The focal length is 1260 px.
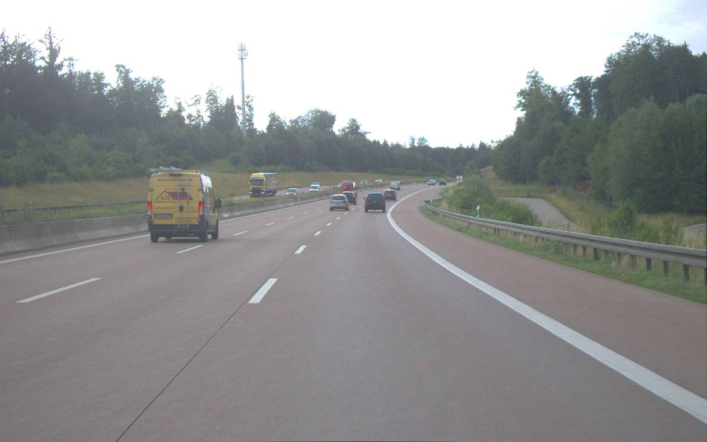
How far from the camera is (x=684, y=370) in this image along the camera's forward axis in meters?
11.5

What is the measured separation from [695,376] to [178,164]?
33.5 m

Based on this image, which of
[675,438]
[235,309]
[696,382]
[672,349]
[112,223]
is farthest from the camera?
[112,223]

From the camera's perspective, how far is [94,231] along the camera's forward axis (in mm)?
45988

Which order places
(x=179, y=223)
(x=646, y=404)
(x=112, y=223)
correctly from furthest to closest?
(x=112, y=223)
(x=179, y=223)
(x=646, y=404)

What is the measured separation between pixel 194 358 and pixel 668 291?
38.5 feet

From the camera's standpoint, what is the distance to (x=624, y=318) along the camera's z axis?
16703 mm

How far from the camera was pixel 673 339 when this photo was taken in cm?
1411

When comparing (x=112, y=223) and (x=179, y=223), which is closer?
(x=179, y=223)

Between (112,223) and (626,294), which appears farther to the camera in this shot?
(112,223)

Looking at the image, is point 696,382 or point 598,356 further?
point 598,356

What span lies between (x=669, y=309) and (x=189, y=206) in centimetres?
2683

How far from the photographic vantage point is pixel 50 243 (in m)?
39.2

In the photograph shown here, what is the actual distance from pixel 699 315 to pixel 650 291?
4775mm

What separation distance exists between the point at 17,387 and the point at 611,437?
4.94m

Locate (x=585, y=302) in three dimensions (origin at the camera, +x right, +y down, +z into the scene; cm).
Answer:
(356, 130, 1918)

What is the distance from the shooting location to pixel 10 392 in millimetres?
10127

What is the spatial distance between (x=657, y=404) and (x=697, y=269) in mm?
13208

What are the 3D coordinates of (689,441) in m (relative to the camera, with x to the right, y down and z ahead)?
(2.19, 1.44, 8.15)

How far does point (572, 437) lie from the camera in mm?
8306

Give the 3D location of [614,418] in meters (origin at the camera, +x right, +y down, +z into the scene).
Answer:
(1.87, 1.43, 8.96)

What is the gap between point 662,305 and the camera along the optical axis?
18822mm

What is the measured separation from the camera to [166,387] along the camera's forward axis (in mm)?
10406
